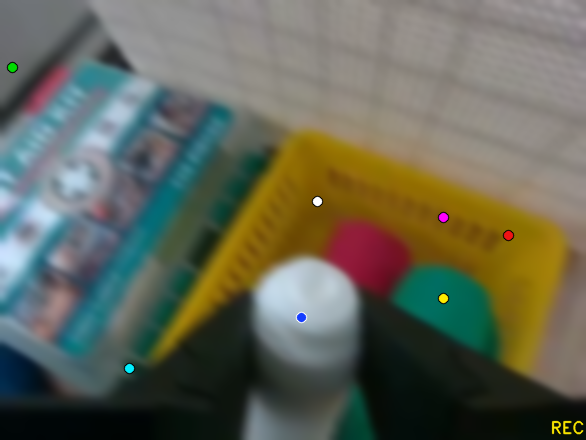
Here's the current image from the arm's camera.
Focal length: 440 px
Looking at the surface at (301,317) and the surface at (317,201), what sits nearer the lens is the surface at (301,317).
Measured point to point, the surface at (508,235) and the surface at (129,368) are 6.3 inches apart.
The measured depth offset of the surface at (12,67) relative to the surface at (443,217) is 53.3 inches.
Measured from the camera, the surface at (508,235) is 6.8 inches away.
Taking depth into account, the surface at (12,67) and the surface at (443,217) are 72.4 inches apart.
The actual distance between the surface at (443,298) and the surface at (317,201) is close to 3.3 inches.
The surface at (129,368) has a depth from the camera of 6.8 inches.
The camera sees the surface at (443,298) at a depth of 6.0 inches.
